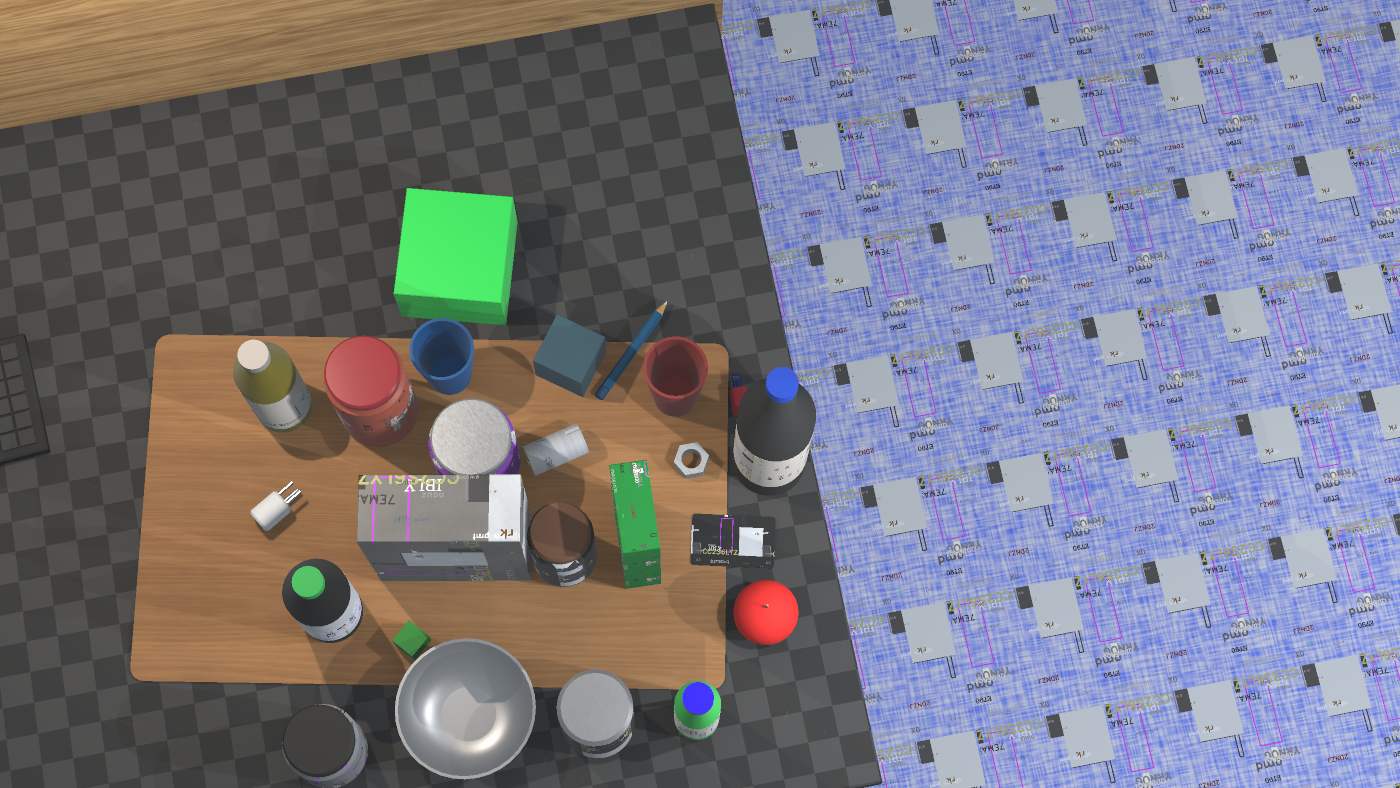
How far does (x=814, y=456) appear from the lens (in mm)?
3138

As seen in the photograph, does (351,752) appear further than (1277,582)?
No

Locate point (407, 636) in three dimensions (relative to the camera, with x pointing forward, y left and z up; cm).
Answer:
(236.6, 29.4, -24.4)

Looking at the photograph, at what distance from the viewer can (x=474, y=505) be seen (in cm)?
222.7

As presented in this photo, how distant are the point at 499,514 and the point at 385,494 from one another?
11.0 centimetres

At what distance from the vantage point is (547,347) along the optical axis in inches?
95.20

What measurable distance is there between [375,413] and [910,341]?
3.475ft

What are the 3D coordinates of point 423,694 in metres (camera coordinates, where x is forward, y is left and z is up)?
(2.364, 0.278, -0.302)

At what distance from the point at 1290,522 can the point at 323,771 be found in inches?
56.88

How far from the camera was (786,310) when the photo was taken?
10.471ft

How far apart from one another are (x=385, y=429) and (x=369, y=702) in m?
0.276

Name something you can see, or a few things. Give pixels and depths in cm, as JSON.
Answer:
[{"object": "jar", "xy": [324, 746], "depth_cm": 227.2}, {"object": "can", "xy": [596, 713], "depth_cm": 226.5}]

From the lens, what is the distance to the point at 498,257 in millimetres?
2419

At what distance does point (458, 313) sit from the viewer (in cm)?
245.6

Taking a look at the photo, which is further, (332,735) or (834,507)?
(834,507)

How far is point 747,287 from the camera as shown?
2.499m

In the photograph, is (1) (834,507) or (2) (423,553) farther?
(1) (834,507)

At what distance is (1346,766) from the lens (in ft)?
9.968
